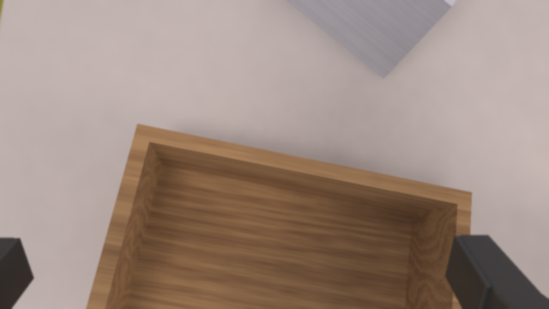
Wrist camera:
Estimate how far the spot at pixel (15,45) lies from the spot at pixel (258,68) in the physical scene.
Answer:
0.138 m
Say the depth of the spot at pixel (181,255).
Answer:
0.214 m
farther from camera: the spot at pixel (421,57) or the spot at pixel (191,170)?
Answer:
the spot at pixel (421,57)
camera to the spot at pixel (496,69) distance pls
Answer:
0.274 m
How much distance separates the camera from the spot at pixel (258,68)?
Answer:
0.249 m
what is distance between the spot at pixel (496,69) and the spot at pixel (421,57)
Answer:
0.053 m
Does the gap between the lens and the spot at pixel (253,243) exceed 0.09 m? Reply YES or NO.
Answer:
YES
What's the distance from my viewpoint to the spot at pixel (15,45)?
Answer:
0.231 m
